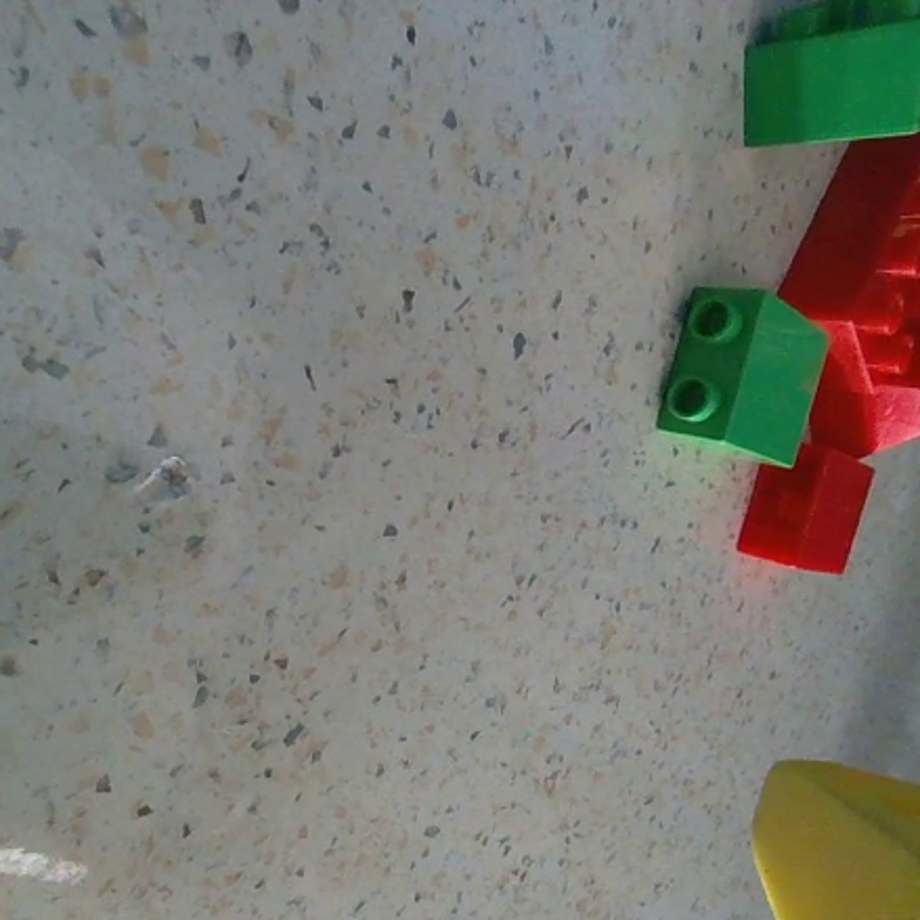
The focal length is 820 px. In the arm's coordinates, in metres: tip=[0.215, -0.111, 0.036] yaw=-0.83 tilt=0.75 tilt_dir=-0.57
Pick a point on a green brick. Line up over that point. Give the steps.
Green brick: at (742, 371)
Spot straight below the gripper: (211, 697)
Error right in the image ≈ 0.115 m
Error up in the image ≈ 0.037 m
Image right, in the arm's axes = (cos(yaw), sin(yaw)) = (cos(-0.83), sin(-0.83)) = (0.675, -0.738)
Image up, in the arm's axes = (-sin(yaw), cos(yaw)) = (0.738, 0.675)
Move = error right × image right + error up × image up = 0.115 × (0.675, -0.738) + 0.037 × (0.738, 0.675) = (0.105, -0.060) m
Goal = tip + move = (0.215, -0.111) + (0.105, -0.060) = (0.320, -0.171) m
Length of the move = √(0.105² + (-0.060)²) = 0.121 m
Lined up before the move (within 0.02 m)? 0.121 ≥ 0.02, so no
